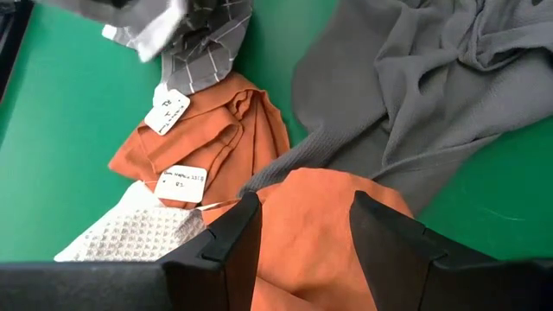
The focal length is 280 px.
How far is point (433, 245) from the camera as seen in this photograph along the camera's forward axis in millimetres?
64

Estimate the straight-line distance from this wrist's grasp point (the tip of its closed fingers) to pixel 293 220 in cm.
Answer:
8.5

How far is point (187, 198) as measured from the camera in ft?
0.92

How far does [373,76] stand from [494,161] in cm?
14.7

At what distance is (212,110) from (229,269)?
0.26 m

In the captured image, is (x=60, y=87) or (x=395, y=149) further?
(x=60, y=87)

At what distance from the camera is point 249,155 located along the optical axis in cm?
29.4

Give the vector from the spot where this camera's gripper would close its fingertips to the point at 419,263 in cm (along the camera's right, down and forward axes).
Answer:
(2.1, 0.4, -4.9)

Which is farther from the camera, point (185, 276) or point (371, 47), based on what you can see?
point (371, 47)

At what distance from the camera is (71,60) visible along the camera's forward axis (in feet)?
1.28

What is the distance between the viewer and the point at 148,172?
11.58 inches

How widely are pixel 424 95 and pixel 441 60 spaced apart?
0.06 m

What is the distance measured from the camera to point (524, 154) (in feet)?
0.89

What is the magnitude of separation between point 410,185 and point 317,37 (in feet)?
0.69

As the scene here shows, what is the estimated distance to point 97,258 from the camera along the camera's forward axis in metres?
0.25

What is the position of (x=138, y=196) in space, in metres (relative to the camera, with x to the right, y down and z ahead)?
(-0.147, 0.040, 0.291)

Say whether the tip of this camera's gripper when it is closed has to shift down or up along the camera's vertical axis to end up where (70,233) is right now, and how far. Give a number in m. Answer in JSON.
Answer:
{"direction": "down", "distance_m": 0.062}

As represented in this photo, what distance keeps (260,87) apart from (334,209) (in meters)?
0.20

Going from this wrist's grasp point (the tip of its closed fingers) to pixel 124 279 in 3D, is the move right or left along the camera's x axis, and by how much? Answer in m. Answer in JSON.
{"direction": "left", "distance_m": 0.030}

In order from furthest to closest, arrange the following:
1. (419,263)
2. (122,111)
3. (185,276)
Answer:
1. (122,111)
2. (419,263)
3. (185,276)

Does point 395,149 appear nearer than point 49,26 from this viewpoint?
Yes

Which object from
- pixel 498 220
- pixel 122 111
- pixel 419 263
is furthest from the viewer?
pixel 122 111

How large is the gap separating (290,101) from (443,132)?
159 mm

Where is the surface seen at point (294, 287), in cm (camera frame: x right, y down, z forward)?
(1.0, 8.4, 18.2)

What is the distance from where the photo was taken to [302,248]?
186mm

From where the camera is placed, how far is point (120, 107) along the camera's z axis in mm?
350

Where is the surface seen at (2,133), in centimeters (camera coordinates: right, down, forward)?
(-36.2, -3.2, 36.2)
